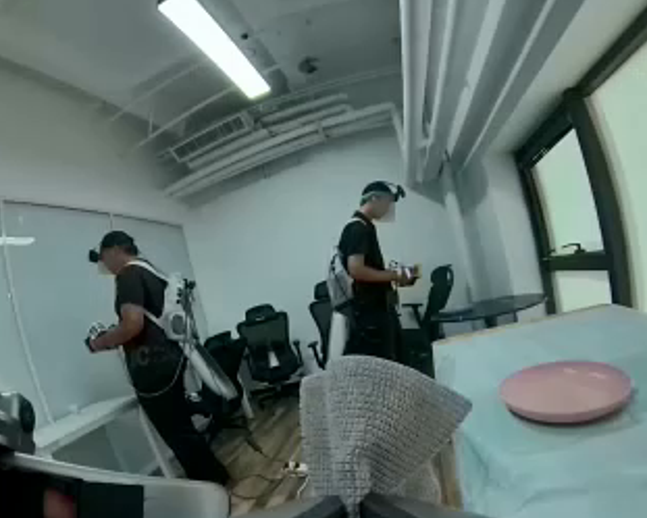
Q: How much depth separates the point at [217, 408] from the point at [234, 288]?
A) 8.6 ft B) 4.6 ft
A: B
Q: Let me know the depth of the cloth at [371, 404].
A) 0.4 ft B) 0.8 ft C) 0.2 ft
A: A
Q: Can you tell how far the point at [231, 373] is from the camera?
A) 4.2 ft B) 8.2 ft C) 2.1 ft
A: B
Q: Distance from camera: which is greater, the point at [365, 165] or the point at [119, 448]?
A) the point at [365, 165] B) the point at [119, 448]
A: A
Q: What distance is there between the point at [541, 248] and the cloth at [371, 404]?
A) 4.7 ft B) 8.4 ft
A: B
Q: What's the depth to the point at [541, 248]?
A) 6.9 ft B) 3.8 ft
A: A
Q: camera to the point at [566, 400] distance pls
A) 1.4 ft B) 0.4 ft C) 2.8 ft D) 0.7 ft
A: A
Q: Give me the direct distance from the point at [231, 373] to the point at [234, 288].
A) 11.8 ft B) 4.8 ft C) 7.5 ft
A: B
